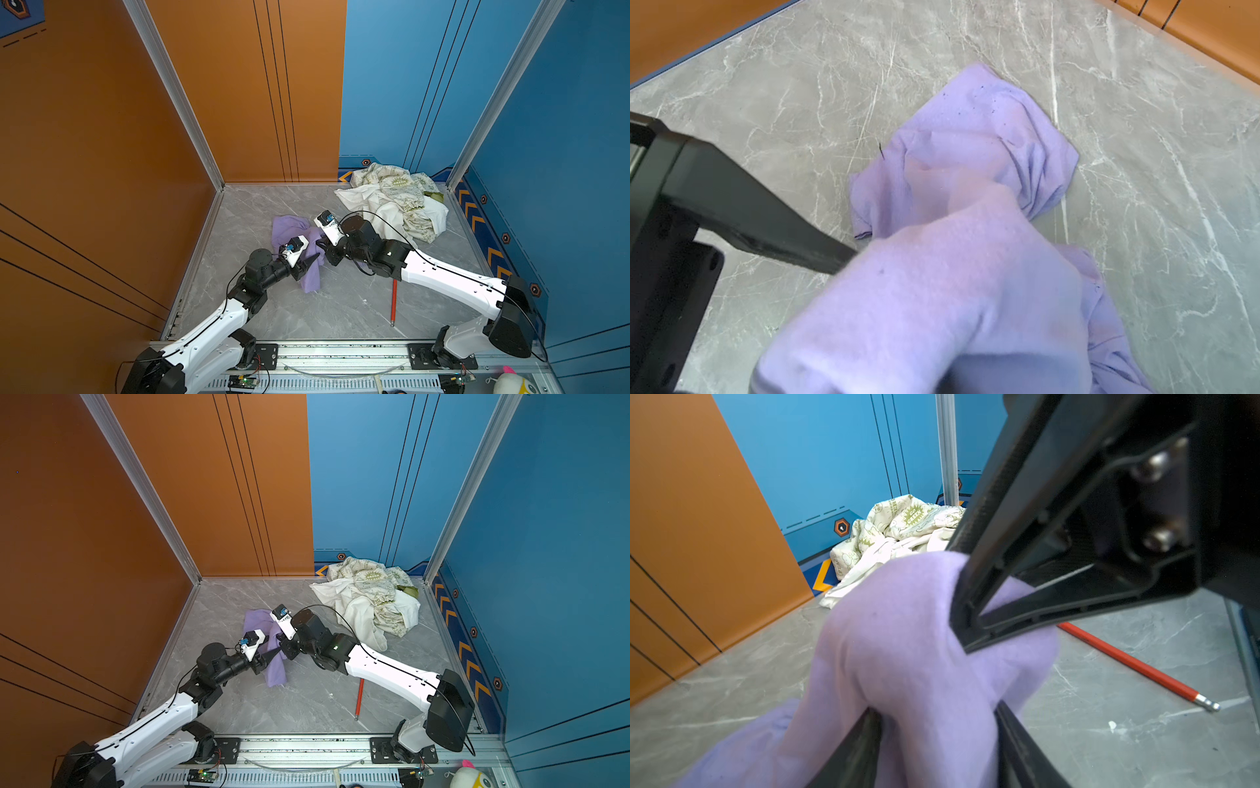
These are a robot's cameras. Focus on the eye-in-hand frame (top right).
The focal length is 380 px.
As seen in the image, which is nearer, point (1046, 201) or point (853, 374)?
point (853, 374)

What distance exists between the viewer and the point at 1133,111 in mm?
443

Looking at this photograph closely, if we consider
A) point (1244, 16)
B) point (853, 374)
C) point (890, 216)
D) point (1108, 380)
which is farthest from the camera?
point (1244, 16)

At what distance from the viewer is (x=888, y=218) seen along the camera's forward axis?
0.367 m

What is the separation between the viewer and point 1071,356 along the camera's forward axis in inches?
4.48

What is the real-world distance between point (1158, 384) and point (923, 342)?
0.313m

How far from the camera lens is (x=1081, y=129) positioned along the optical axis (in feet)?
1.409

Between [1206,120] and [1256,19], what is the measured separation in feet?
0.431

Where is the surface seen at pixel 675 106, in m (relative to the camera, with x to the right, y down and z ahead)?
(-0.328, -0.103, 0.421)

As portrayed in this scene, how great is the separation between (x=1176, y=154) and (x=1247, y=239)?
91 mm

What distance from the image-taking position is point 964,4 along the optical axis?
0.517 m

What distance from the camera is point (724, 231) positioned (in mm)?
118

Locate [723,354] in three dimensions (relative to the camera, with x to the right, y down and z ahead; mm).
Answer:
(-185, 121, 312)

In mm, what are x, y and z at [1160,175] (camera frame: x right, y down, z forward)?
(211, -23, 408)

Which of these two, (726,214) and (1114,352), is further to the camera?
(1114,352)

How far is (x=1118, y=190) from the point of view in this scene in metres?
0.399

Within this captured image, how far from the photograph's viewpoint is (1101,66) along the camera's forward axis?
472 millimetres

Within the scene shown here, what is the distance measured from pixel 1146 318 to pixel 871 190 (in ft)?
0.846

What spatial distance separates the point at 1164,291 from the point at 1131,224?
0.058 meters

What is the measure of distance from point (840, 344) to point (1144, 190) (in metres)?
0.385

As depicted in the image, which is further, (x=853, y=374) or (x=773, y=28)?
(x=773, y=28)

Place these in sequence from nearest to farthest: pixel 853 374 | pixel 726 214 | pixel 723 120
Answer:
pixel 853 374, pixel 726 214, pixel 723 120

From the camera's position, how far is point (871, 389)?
78 millimetres
